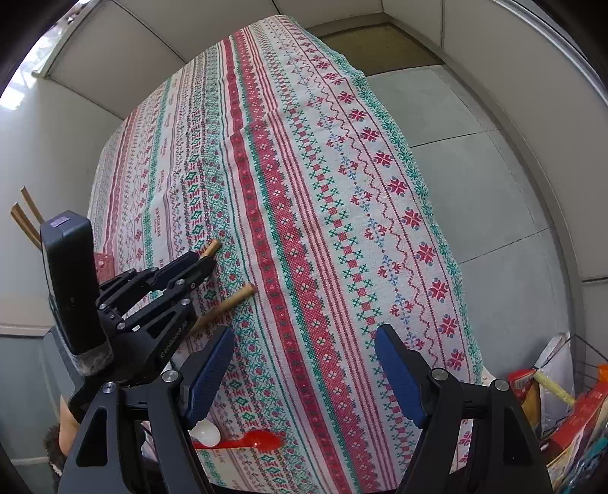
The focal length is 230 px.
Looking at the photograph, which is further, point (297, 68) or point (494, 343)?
point (494, 343)

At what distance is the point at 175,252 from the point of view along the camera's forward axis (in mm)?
235

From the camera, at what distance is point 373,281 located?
169 mm

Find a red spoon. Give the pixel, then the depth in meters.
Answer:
(250,443), 0.176 meters

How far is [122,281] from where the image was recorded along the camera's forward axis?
0.164 m

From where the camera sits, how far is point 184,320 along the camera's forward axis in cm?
14.4

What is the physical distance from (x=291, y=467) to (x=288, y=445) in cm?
3.3

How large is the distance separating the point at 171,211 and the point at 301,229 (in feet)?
0.565

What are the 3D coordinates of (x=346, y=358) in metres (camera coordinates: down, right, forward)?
(0.071, 0.032, 0.170)

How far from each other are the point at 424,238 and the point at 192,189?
9.58 inches

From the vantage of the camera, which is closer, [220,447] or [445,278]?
[445,278]

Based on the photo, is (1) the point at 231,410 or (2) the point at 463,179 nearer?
(1) the point at 231,410

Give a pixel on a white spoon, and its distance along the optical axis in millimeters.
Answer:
(207,433), 187 millimeters

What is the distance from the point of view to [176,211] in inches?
9.55

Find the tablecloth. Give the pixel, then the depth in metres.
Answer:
[304, 190], 0.193 metres

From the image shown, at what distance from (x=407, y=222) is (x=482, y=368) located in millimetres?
143

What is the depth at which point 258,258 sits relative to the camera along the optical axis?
0.200 metres

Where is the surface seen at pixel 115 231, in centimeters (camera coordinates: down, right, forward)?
(-6.0, -32.3, 30.0)

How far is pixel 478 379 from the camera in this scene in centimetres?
13.9

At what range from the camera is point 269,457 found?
17.8 centimetres
